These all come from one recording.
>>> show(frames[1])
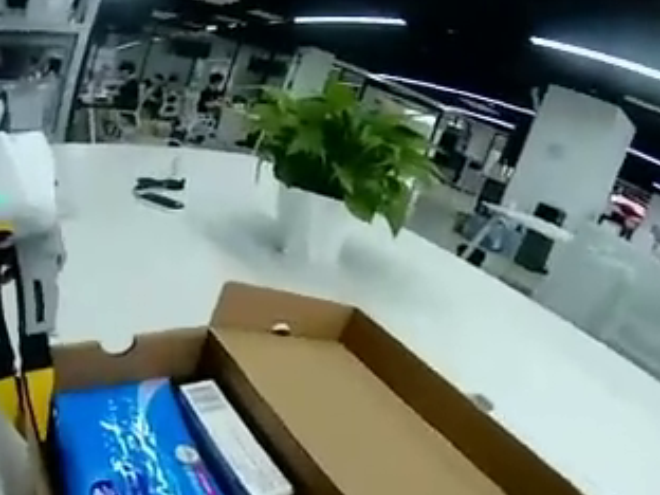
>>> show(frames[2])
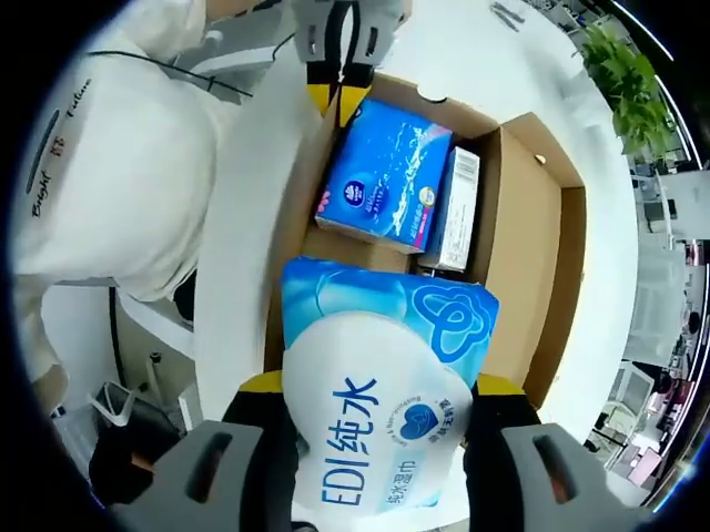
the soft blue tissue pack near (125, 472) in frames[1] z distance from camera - 0.2 m.
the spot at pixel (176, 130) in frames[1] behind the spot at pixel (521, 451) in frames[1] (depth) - 5.1 m.
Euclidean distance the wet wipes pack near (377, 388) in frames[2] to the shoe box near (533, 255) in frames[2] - 0.2 m.
